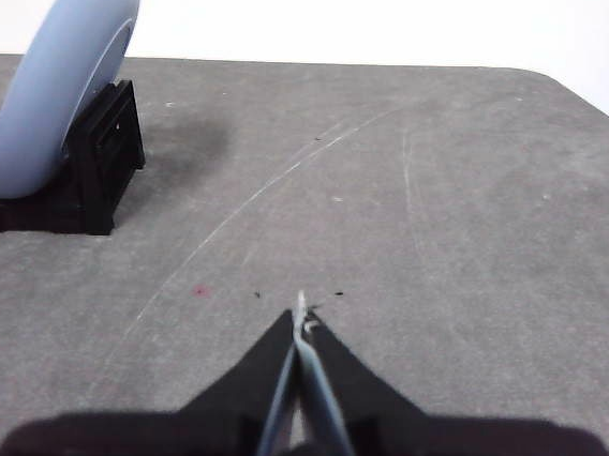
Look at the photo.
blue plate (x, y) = [57, 92]
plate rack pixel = [104, 161]
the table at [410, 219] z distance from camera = 39.3 centimetres
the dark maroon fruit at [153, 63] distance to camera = no dark maroon fruit in this image
